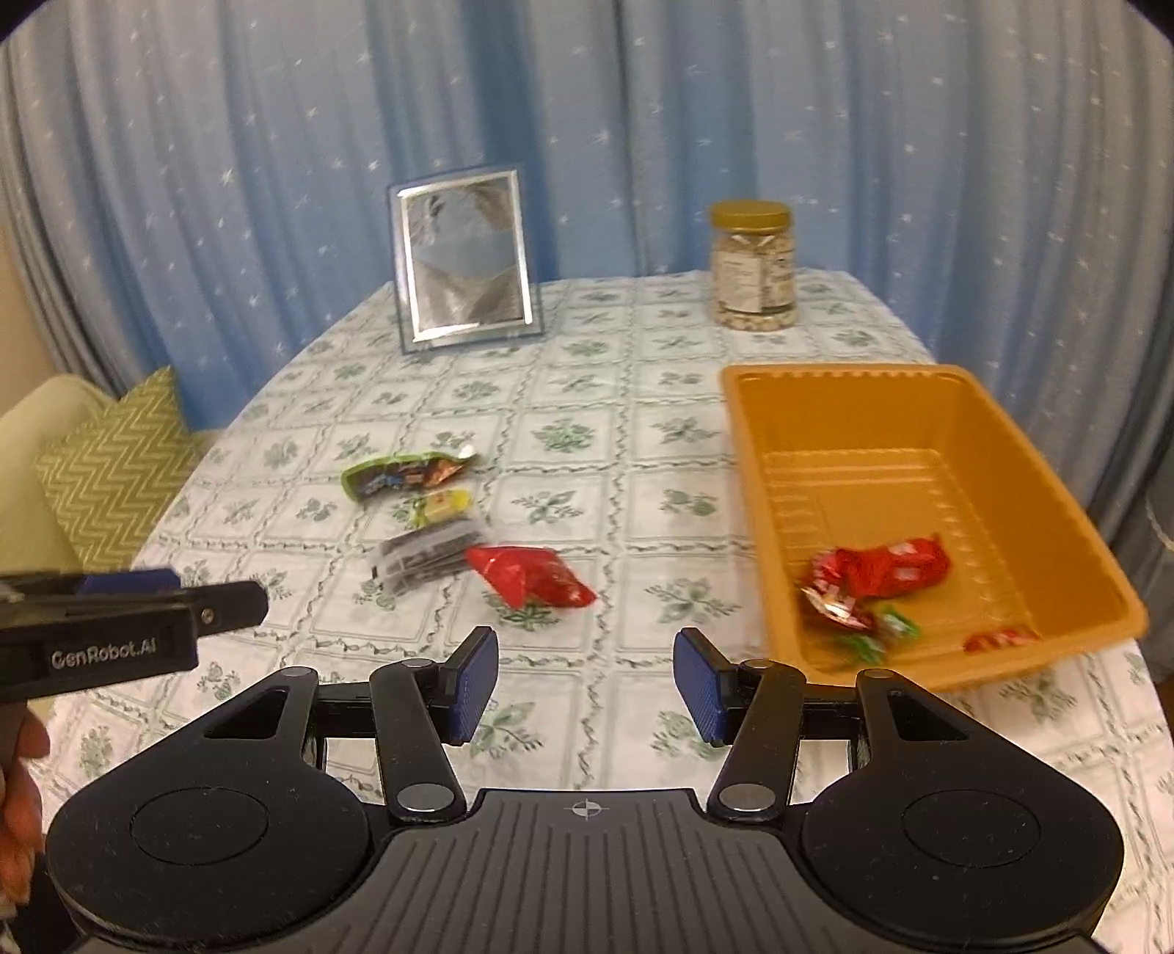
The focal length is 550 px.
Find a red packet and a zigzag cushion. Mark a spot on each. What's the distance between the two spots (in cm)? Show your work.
Red packet: pixel (523, 574), depth ≈ 29.1 cm
Zigzag cushion: pixel (116, 472), depth ≈ 76.3 cm
Difference across the image ≈ 86.7 cm
Depth difference = 76.3 − 29.1 = 47.2 cm
Straight-line distance = √(difference across the image² + depth difference²) = √(86.7² + 47.2²) = 98.7 cm
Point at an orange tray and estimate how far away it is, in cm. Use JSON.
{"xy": [850, 455], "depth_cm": 39.4}
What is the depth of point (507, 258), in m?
0.58
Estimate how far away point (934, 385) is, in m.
0.36
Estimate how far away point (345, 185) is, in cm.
74.7
